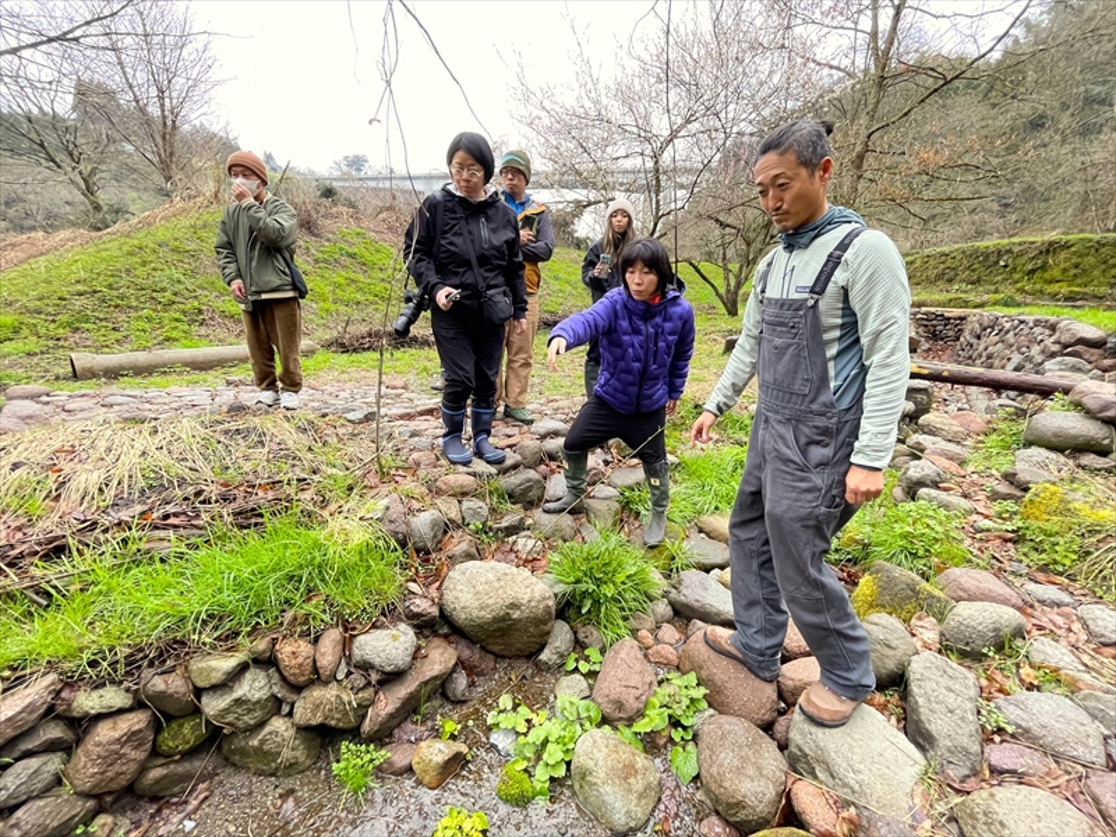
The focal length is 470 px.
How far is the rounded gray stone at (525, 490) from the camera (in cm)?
299.2
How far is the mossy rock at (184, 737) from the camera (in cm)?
180.9
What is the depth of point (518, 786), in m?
1.766
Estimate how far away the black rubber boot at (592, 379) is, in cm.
381.8
